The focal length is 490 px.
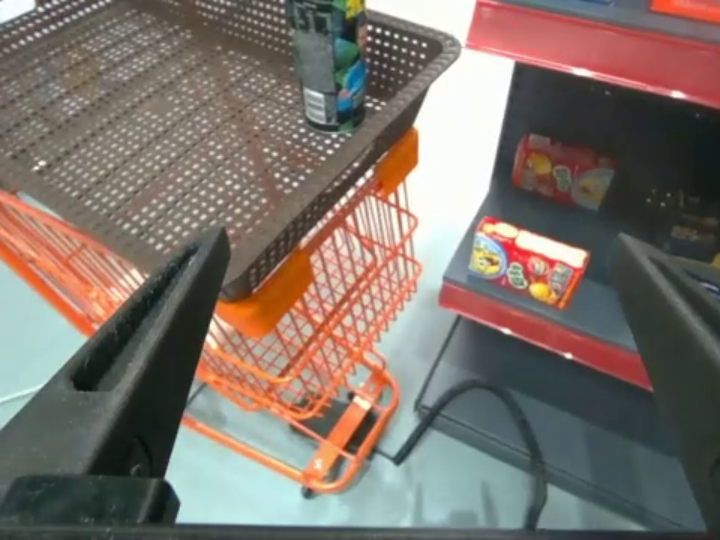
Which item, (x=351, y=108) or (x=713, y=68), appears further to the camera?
(x=351, y=108)

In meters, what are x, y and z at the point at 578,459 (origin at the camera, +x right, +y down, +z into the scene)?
(0.369, 0.319, 0.800)

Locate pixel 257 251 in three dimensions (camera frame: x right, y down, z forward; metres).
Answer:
(-0.061, -0.011, 0.297)

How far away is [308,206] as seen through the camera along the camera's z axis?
12.51 inches

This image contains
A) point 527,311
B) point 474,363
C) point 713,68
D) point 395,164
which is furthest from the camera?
point 474,363

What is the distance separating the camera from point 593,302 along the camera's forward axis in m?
0.606

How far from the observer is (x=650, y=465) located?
79.0cm

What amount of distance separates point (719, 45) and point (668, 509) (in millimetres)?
749

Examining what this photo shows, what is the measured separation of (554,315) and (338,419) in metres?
0.483

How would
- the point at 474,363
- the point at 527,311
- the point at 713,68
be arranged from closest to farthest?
1. the point at 713,68
2. the point at 527,311
3. the point at 474,363

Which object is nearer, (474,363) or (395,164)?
(395,164)

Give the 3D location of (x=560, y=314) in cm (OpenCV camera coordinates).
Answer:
(24.9, 5.5, 59.4)

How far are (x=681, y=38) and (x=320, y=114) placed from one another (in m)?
0.272

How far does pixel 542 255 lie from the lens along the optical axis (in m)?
0.549

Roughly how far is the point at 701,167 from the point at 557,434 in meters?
0.485

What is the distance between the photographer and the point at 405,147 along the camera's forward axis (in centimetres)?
42.6

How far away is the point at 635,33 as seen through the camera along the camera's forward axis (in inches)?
12.31

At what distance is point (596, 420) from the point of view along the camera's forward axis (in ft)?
2.743

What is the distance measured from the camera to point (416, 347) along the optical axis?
95.9 cm

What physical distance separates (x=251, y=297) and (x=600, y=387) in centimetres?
77.9

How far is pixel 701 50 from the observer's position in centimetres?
30.1

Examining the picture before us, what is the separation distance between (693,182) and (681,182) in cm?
1.3

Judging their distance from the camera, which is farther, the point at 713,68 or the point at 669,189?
the point at 669,189
